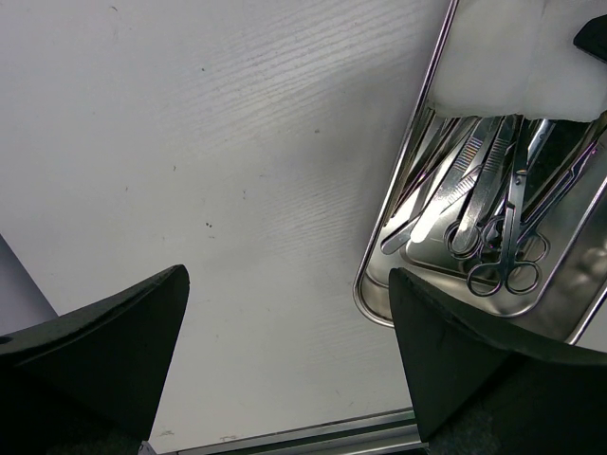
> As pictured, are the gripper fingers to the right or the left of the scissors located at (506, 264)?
Left.
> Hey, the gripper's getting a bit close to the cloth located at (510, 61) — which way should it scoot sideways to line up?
Right.
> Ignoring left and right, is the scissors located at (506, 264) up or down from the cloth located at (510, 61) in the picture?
Down.
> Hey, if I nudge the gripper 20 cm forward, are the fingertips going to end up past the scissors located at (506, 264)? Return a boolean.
True
